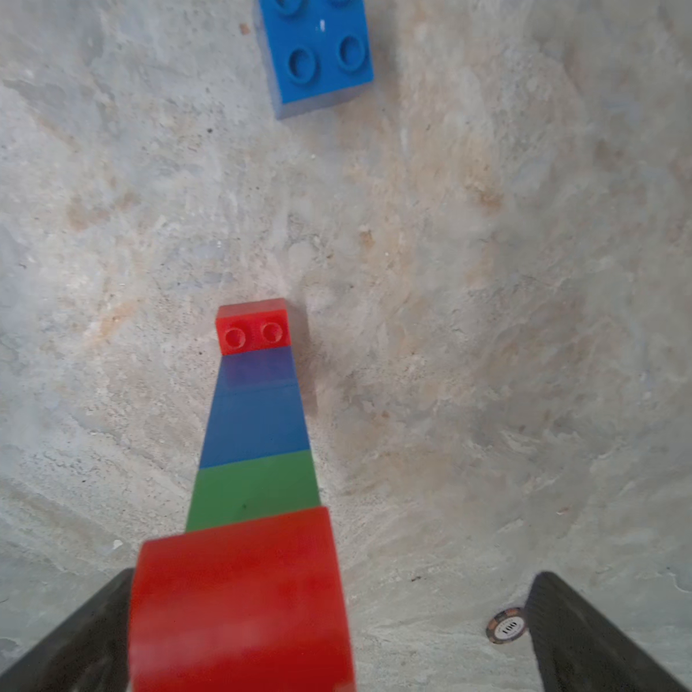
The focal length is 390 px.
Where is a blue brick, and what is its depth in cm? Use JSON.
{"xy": [312, 34], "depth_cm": 12.2}
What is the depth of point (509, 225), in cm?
19.9
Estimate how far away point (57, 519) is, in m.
0.215
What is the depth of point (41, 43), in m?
0.140
